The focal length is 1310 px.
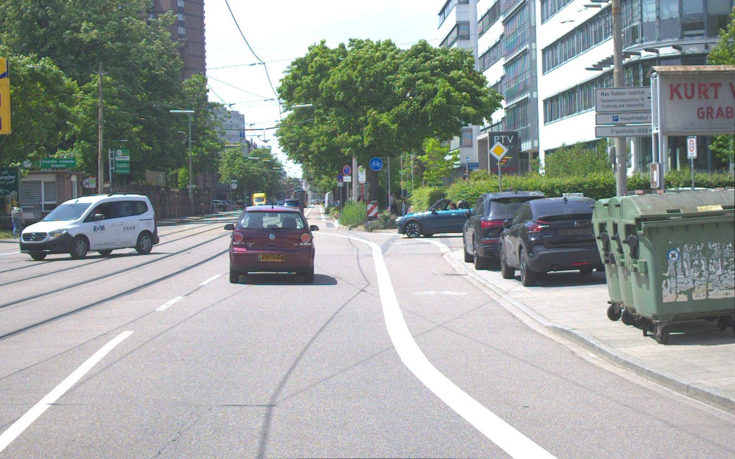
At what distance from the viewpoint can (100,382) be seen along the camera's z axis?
1131cm

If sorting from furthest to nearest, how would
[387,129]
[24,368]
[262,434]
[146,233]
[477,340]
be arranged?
[387,129], [146,233], [477,340], [24,368], [262,434]

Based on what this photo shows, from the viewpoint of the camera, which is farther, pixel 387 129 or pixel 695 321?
pixel 387 129

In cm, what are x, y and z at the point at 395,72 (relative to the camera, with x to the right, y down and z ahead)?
(142, -703, 6106)

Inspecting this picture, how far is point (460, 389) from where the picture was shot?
1081cm

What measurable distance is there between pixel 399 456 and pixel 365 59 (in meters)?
55.1

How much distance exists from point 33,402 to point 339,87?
170ft

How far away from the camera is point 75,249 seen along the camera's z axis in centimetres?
3715

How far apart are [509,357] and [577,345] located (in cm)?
146

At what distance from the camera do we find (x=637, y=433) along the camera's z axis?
28.7 ft

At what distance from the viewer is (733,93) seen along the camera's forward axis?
34840mm

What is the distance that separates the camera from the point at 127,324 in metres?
16.5

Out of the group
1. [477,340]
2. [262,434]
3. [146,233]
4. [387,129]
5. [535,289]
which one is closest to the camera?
[262,434]

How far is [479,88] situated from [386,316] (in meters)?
45.4

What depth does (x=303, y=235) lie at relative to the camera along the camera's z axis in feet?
79.0

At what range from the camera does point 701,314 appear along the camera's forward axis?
12.8 metres

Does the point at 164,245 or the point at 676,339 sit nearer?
the point at 676,339

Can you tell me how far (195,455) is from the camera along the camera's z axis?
26.6ft

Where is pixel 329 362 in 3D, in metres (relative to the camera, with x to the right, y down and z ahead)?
(-0.34, 1.32, 12.58)

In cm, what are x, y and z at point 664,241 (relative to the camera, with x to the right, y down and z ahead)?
(290, 16, 1269)

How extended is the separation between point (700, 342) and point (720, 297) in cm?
56

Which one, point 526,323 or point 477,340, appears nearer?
point 477,340

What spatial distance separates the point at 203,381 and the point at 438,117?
164 feet
